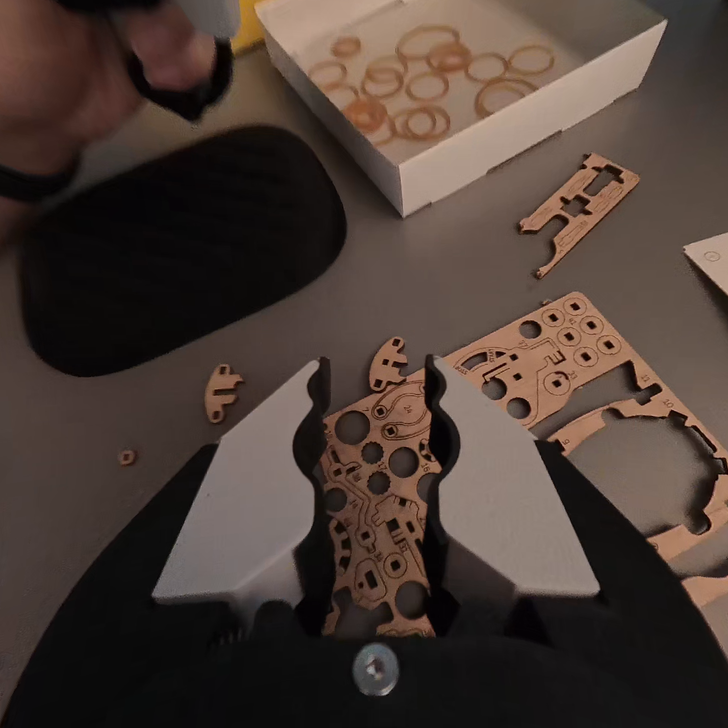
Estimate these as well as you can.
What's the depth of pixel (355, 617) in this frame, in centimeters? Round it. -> 15 centimeters
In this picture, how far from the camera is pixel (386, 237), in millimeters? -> 228 millimeters
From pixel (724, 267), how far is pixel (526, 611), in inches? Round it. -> 8 inches
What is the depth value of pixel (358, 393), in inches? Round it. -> 7 inches
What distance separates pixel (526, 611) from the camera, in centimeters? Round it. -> 6 centimeters
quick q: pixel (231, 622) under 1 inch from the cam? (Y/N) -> N
